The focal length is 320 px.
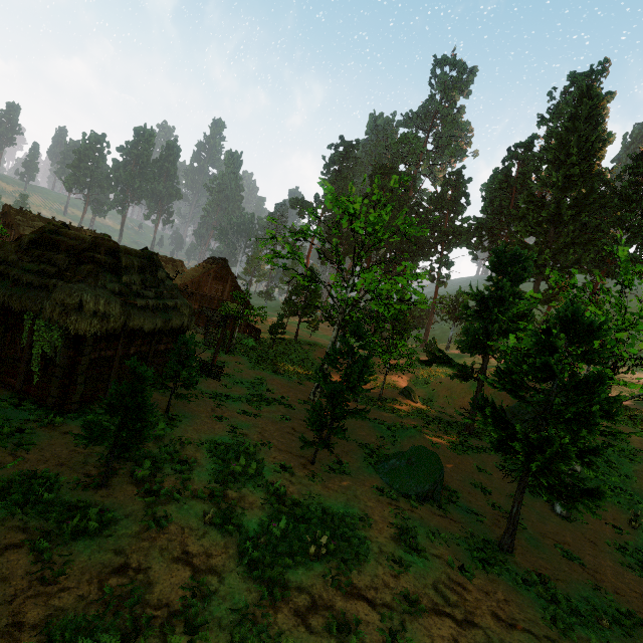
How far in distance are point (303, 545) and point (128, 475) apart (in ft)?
18.4

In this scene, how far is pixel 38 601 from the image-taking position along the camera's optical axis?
584 centimetres

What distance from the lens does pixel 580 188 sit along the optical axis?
115 feet

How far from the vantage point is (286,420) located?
17438 millimetres

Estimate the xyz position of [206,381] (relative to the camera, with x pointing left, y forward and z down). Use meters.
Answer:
(7.16, 20.02, 3.72)

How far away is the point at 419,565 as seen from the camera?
30.7 feet

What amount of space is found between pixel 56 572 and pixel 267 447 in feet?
26.0

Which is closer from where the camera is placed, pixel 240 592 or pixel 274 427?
pixel 240 592

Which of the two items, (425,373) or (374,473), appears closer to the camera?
(374,473)

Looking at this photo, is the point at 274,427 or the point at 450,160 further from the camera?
the point at 450,160

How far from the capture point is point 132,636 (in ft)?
18.7

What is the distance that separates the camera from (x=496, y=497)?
14.8 meters

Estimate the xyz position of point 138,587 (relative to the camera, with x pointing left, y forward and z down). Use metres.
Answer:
(3.72, 6.52, 5.39)

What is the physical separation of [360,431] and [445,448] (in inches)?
191

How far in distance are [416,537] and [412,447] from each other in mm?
4933

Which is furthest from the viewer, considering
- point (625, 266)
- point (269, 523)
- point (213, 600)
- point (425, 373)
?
point (425, 373)

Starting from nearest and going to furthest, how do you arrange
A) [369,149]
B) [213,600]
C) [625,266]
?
[213,600] < [625,266] < [369,149]

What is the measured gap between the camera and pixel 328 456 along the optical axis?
47.7ft

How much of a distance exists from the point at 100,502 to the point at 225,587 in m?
4.01

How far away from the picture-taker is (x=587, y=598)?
9773mm

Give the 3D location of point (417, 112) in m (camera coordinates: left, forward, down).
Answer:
(-21.13, 70.81, -46.14)

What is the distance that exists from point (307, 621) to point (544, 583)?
8002 millimetres

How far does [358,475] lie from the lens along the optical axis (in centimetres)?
1359
